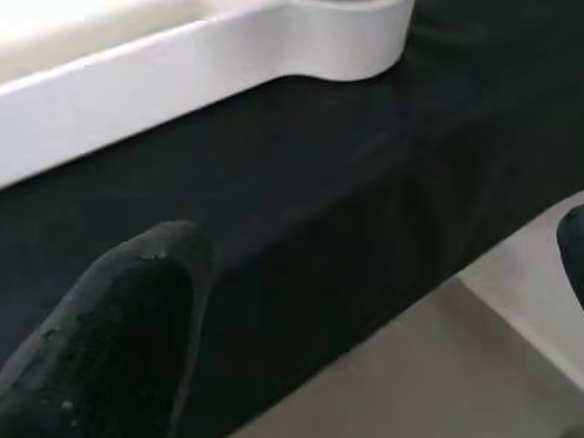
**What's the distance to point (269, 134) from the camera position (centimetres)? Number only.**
24

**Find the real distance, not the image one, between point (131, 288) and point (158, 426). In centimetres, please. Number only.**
2

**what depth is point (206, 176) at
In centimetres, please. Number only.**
23

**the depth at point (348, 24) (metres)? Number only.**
0.22

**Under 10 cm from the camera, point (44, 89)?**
No.

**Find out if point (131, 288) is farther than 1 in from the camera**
Yes.

